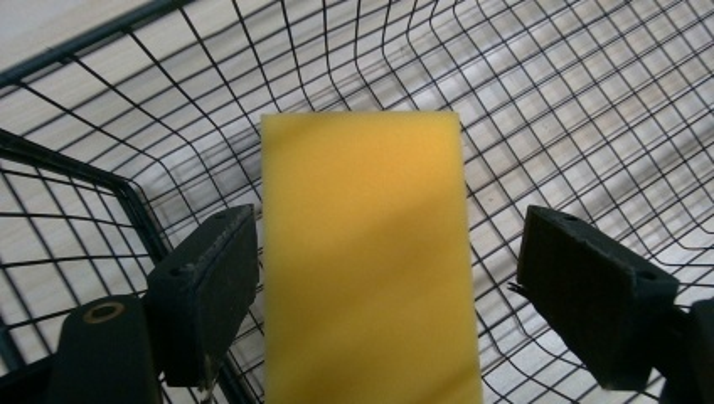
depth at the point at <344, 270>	117 mm
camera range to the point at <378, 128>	124 mm
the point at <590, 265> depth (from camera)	72 mm
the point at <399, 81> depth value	161 mm
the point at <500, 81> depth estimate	163 mm
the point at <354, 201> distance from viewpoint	120 mm
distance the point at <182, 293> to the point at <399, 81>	130 mm
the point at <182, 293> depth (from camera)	62 mm
